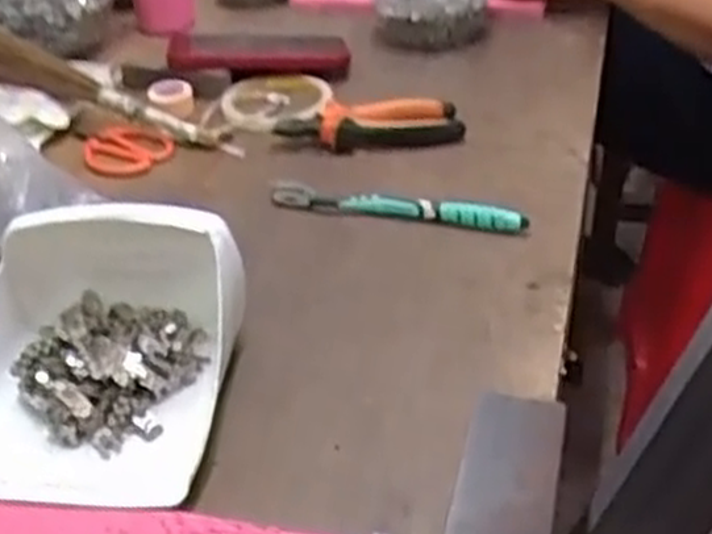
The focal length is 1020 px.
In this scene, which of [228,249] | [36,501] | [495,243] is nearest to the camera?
[36,501]

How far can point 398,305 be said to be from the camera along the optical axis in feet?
2.134

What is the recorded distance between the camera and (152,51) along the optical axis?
105.6 centimetres

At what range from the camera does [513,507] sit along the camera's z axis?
50.3 centimetres

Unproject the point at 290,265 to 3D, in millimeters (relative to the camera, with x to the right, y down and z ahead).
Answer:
(-45, -1, 694)

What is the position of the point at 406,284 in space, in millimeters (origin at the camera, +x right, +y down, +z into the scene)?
(32, 12, 670)

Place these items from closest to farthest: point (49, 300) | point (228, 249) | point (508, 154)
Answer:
1. point (228, 249)
2. point (49, 300)
3. point (508, 154)

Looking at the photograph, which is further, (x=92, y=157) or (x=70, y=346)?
(x=92, y=157)

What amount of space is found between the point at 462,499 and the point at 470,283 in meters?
0.200

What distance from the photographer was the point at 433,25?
97.3 cm

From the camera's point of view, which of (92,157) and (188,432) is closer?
(188,432)

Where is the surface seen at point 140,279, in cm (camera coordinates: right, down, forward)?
(-13.7, 0.8, 64.1)

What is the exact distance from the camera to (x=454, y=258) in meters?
0.700

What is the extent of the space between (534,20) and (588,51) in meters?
0.092

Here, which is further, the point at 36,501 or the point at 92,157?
the point at 92,157

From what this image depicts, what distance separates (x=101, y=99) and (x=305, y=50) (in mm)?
192

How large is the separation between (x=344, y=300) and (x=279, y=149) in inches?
8.81

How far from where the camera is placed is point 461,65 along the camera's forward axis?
0.962 metres

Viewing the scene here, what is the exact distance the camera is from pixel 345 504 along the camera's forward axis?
515 millimetres

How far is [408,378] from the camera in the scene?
600 millimetres

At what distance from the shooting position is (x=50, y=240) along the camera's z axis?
62.7 centimetres

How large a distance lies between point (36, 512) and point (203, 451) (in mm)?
89

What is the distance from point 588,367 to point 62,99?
1.050m
